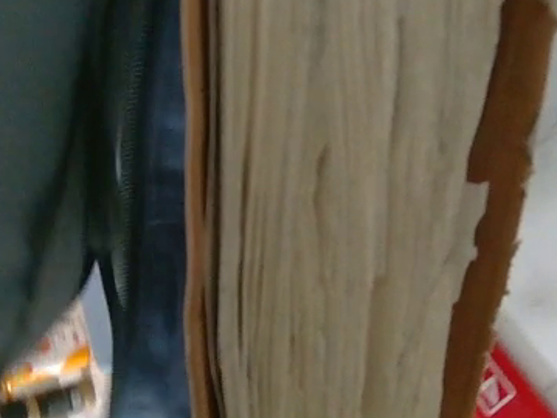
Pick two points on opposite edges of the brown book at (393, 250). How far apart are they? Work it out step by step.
Actual size ~ 3.2 cm
Opposite edges: (190, 250), (511, 250)
Apparent size = 511 - 190 = 321 px
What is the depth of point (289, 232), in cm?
5.7
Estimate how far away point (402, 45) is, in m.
0.06
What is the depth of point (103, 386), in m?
0.71
